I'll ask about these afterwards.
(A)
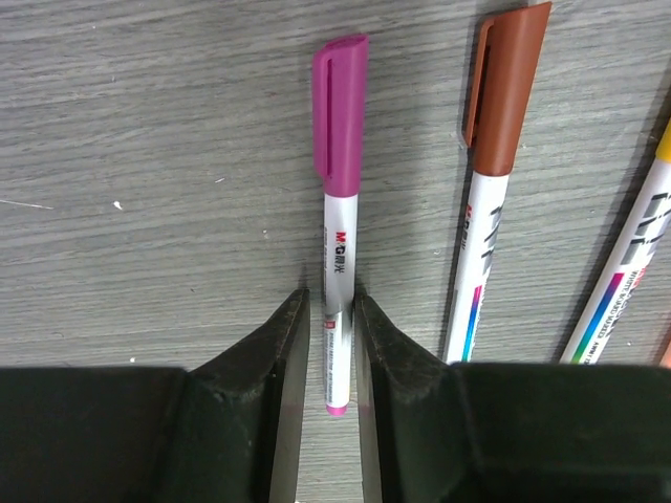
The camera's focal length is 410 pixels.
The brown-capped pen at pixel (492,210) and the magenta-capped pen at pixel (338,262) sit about 4.9 centimetres from each other.
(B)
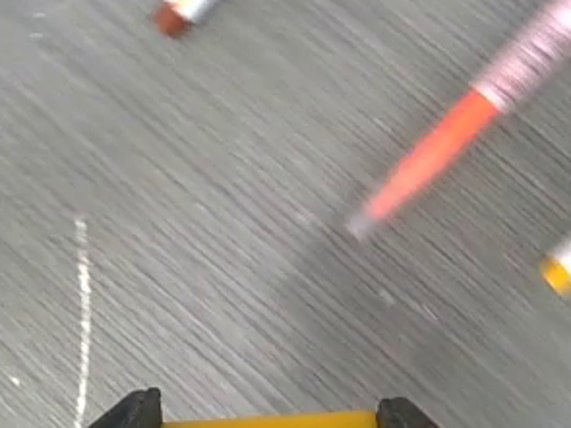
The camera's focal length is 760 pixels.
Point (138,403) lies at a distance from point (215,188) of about 11.4 centimetres.
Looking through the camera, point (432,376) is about 22.3 centimetres away.
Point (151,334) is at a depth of 24.2 centimetres.
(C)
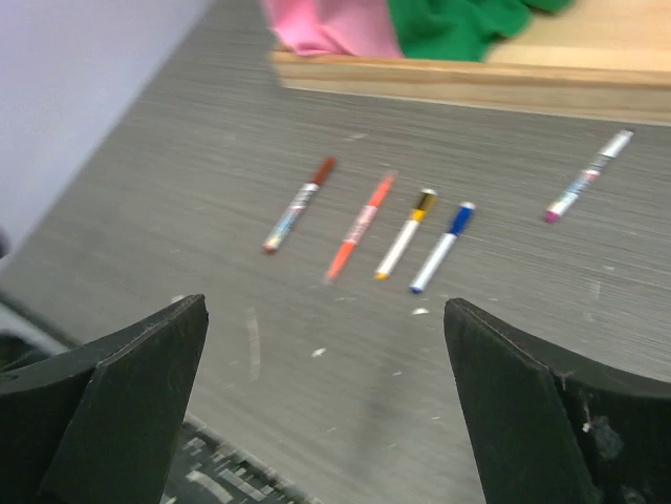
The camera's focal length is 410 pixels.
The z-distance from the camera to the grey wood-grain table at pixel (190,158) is 58.9 centimetres.
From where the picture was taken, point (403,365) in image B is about 22.5 centimetres away.
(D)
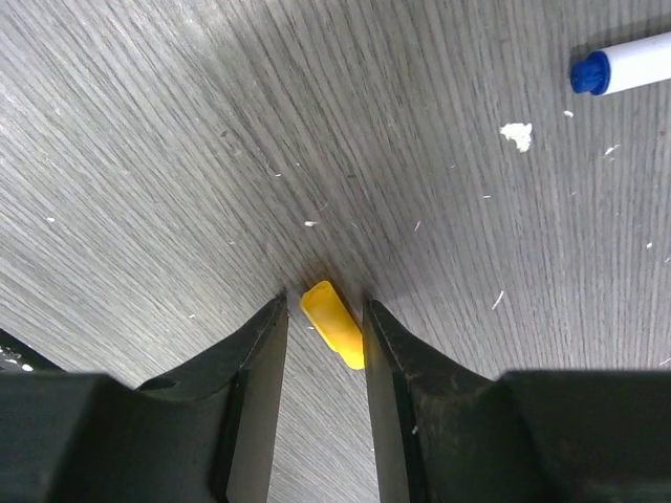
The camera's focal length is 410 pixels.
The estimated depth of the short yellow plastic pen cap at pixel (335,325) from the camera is 14.5 centimetres.
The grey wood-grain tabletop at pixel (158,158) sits 11.1 centimetres from the camera.
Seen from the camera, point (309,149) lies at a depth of 11.0 centimetres.
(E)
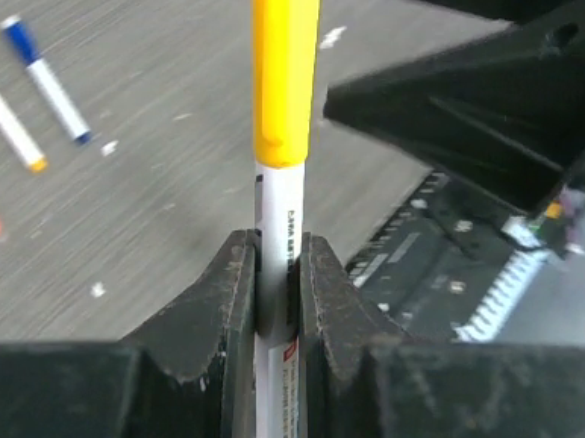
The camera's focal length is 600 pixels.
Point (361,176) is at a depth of 51.8 centimetres.
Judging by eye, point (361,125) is 20.4 centimetres from the camera.
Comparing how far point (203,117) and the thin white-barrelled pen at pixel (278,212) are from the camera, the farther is point (203,117).
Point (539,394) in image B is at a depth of 21.6 centimetres.
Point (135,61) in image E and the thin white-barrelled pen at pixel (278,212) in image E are 38.9 centimetres apart.
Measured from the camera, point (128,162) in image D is 11.1 centimetres away.
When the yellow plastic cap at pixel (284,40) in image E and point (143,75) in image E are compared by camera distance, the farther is point (143,75) in image E.
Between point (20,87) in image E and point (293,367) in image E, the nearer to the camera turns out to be point (293,367) in image E.
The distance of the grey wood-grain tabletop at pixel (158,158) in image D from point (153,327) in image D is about 7.4 centimetres.
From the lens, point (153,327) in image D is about 15.7 centimetres away.
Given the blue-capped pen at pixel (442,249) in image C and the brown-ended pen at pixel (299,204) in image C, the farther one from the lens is the brown-ended pen.
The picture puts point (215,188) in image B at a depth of 23.8 centimetres.
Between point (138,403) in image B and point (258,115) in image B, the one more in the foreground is point (138,403) in image B.
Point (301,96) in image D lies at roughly 10.1 centimetres from the camera.
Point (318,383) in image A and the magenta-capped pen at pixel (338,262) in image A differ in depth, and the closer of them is the magenta-capped pen at pixel (338,262) in image A.
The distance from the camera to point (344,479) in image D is 25.6 centimetres.
